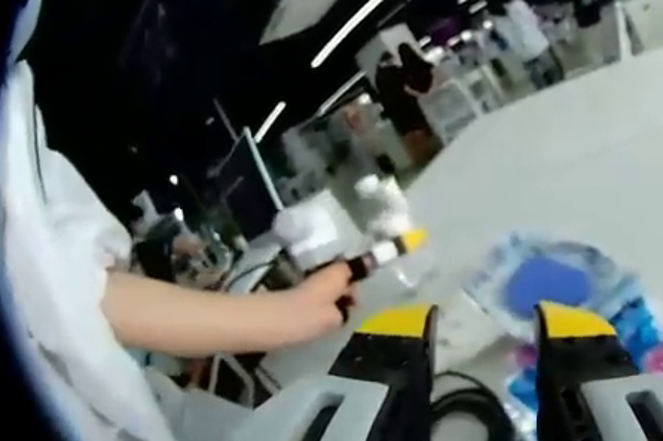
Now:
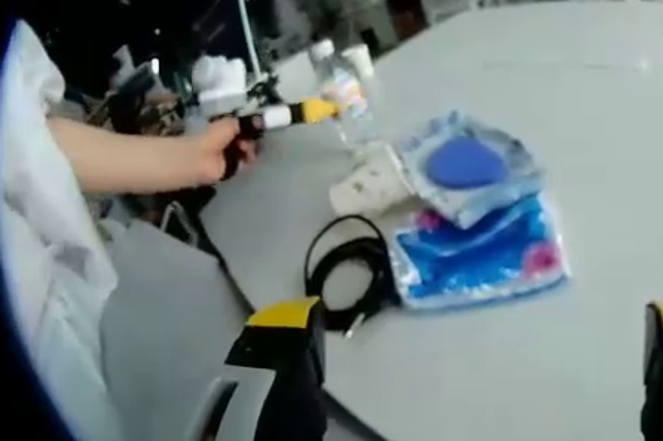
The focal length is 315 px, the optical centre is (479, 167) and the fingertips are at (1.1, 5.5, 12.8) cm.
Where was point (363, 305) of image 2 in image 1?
out of view
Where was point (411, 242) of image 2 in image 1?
[522, 388]
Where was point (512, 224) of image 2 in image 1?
[624, 340]
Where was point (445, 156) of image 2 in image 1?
[522, 284]
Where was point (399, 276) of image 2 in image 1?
[520, 426]
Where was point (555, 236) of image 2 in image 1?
out of view
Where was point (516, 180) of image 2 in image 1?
[610, 291]
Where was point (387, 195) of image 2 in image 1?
[476, 343]
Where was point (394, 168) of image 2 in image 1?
[475, 313]
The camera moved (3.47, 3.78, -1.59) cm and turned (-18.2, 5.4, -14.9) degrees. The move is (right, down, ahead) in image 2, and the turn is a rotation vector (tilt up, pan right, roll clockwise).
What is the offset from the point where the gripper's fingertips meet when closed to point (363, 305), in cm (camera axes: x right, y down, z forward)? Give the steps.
Same point in image 1: out of view, so can't triangulate
Depth ≈ 23.1 cm
Right of the camera ≈ -9.7 cm
Down from the camera ≈ 11.4 cm
Offset = (right, down, depth) - fingertips = (-9.7, 11.4, 23.1) - (1.1, 5.5, 12.8) = (-10.8, 5.9, 10.3) cm
Between the fingers? no
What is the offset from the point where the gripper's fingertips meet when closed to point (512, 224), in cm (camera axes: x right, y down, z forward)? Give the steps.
Same point in image 1: (624, 340)
Lens distortion: too large to triangulate
Depth ≈ 24.6 cm
Right of the camera = (x - centre x) · depth / focal length = (512 - 479) · 24.6 / 315 = 2.6 cm
Down from the camera = (y - centre y) · depth / focal length = (224 - 167) · 24.6 / 315 = 4.5 cm
Offset = (right, down, depth) - fingertips = (2.6, 4.5, 24.6) - (1.1, 5.5, 12.8) = (1.5, -1.0, 11.8) cm
Between the fingers? no
